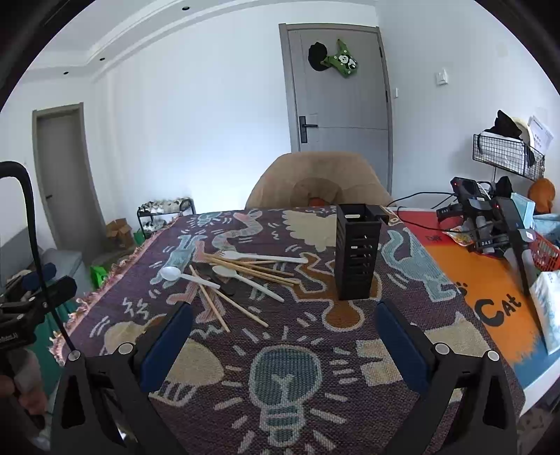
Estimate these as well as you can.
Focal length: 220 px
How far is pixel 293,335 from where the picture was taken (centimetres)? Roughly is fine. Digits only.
25
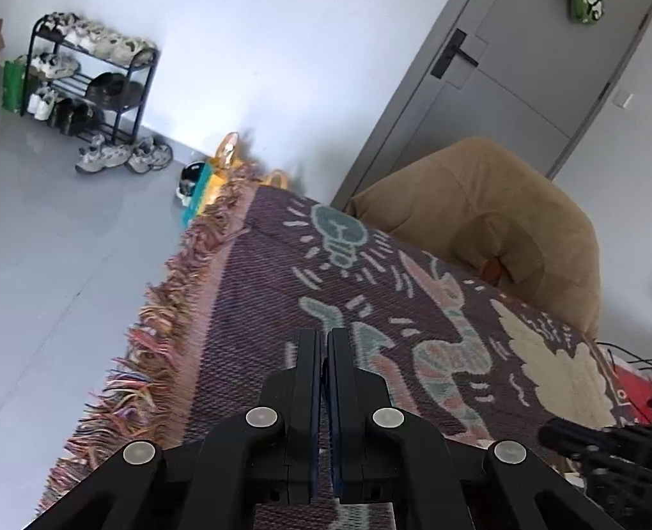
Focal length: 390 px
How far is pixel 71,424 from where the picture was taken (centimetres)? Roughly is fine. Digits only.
74
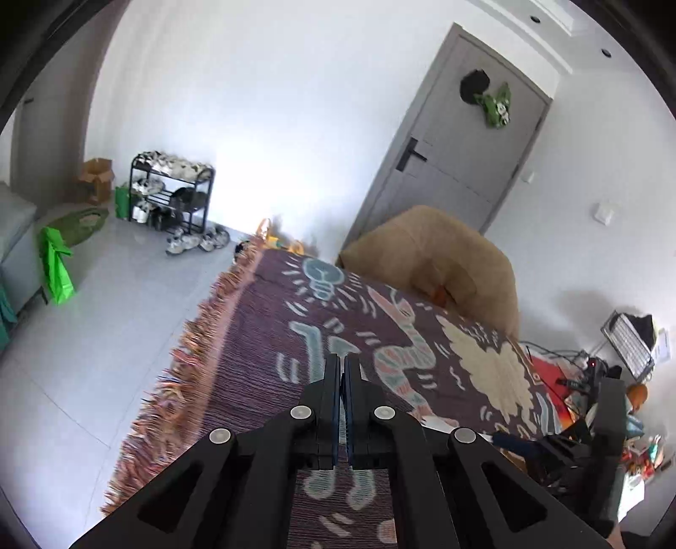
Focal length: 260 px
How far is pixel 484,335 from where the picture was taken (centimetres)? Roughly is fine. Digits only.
53
